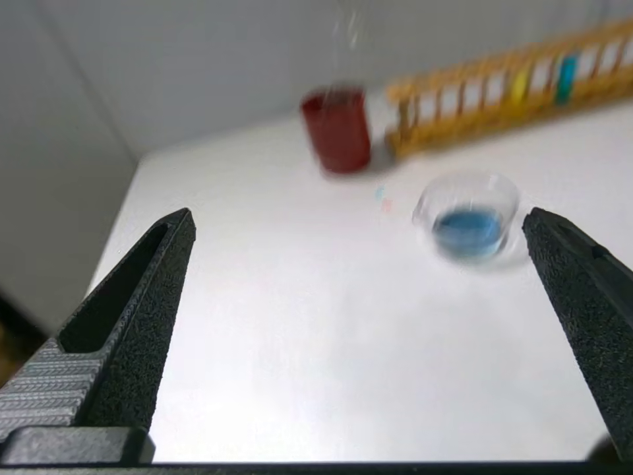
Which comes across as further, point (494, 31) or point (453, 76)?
point (494, 31)

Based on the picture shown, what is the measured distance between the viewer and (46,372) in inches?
2.84

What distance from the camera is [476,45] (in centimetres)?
65.7

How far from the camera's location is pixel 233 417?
33.0 centimetres

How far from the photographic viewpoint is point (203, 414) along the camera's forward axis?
339mm

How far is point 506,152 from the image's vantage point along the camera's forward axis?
475 millimetres

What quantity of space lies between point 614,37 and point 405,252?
339mm

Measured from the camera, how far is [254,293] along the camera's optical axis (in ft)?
1.381

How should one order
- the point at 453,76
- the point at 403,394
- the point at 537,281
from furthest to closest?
the point at 453,76 > the point at 537,281 > the point at 403,394

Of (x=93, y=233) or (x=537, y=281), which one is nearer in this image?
(x=537, y=281)

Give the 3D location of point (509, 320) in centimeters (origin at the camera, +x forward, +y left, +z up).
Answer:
(32.7, -15.1, -6.5)

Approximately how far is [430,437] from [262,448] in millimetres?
119

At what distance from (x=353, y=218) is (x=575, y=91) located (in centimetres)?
32.2

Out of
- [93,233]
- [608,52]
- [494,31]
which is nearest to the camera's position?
[608,52]

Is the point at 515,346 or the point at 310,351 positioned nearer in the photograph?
the point at 515,346

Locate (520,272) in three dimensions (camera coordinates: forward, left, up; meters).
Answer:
(0.356, -0.174, -0.030)

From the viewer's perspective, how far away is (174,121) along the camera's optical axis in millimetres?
714

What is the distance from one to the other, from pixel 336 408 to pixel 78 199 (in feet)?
2.350

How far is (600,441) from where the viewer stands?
25.3cm

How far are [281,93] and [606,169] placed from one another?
1.556 ft

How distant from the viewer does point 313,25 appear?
62.4cm

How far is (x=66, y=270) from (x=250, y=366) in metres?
0.764

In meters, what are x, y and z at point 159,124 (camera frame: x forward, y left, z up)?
(0.718, 0.263, 0.190)
